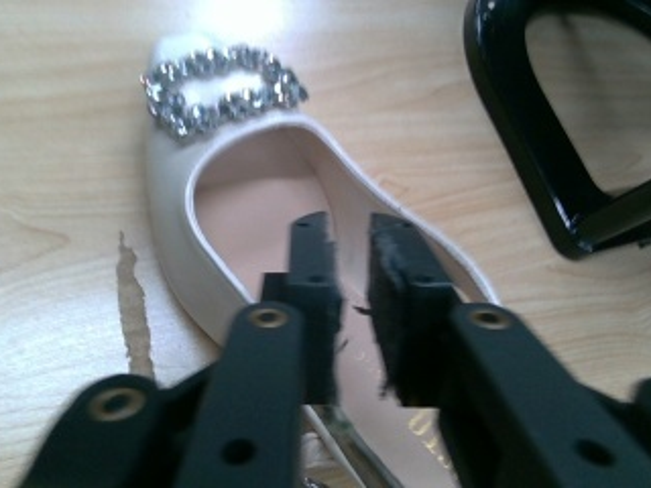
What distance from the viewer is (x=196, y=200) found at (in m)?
0.186

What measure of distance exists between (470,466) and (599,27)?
0.398m

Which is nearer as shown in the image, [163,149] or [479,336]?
[479,336]

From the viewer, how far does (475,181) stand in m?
0.245

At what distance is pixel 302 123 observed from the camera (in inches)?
6.66

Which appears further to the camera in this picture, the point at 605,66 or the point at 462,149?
the point at 605,66

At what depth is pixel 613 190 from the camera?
28.0 cm

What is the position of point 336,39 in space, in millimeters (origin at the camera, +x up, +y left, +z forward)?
(117, -6, 252)

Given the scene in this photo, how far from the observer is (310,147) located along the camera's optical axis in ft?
0.609

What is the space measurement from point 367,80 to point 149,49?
0.376ft

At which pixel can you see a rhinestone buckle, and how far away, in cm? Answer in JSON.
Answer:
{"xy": [220, 86], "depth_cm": 16.2}

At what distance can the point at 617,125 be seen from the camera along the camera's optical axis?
309 millimetres

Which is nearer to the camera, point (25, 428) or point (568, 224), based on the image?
point (25, 428)

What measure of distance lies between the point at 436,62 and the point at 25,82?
220mm

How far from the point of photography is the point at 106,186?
0.576ft

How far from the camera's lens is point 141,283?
16.6cm

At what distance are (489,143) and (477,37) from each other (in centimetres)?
7.5

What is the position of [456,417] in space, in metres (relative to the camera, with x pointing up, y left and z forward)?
(-0.029, -0.022, 0.075)
